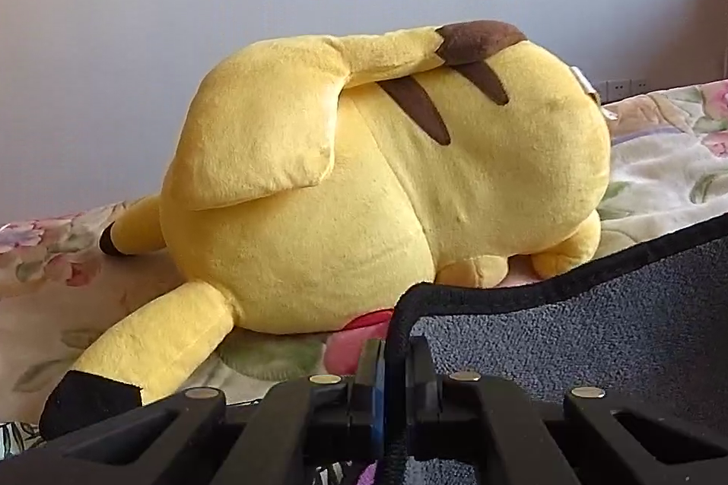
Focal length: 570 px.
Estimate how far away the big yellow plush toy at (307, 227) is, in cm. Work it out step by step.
Real size ≈ 22.4 cm
Endpoints: (249, 45), (340, 327)
Apparent size = √((340 − 249)² + (327 − 45)²) = 296 px
Depth = focal length × real size / apparent size = 570 × 22.4 / 296 = 43.1 cm
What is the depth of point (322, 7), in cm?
133.1
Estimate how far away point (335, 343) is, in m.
0.407
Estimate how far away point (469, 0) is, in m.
1.385
